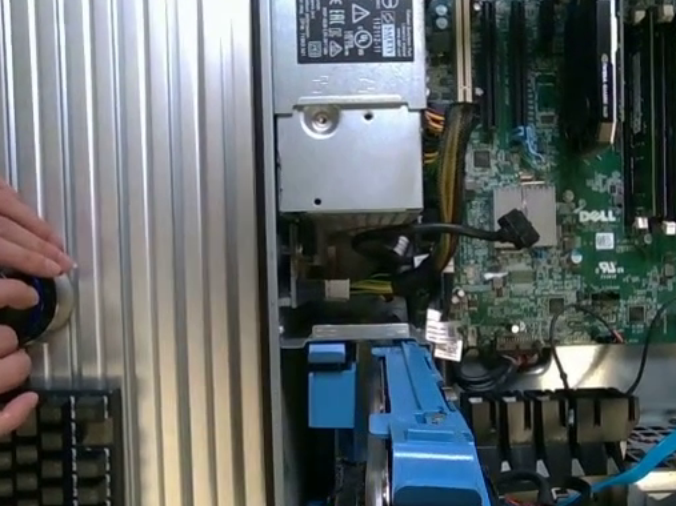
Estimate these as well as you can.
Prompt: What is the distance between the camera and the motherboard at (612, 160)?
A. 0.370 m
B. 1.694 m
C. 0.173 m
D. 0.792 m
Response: A

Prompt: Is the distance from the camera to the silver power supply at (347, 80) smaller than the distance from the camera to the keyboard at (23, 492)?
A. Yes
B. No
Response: A

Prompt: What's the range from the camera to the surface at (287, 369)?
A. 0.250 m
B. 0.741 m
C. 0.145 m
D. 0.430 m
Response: A

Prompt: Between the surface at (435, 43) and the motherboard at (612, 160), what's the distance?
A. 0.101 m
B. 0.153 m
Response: B

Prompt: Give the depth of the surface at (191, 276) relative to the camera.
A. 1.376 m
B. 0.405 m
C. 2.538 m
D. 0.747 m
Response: B

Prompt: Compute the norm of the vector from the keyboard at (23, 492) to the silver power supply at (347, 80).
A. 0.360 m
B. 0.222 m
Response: A

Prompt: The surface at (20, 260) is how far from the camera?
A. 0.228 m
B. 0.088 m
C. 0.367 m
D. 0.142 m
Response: C

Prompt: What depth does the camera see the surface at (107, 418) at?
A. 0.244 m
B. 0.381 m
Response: B

